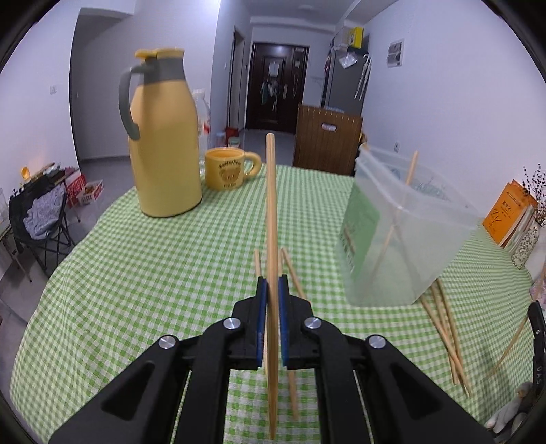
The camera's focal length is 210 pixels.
**Question:** If you stretched a string from the surface at (298, 315) straight to the surface at (217, 118), how long would it be?
**Answer:** approximately 307.4 centimeters

**Question:** Where along the depth axis is the surface at (298, 315), counting from the camera?
**Answer:** approximately 8.8 centimeters

**Question:** How much farther than the surface at (375, 361) is the surface at (375, 220) from the camera?
**Answer:** approximately 14.0 centimeters

**Question:** distance the surface at (375, 220) and the surface at (375, 361)
**Answer:** approximately 16.6 centimeters

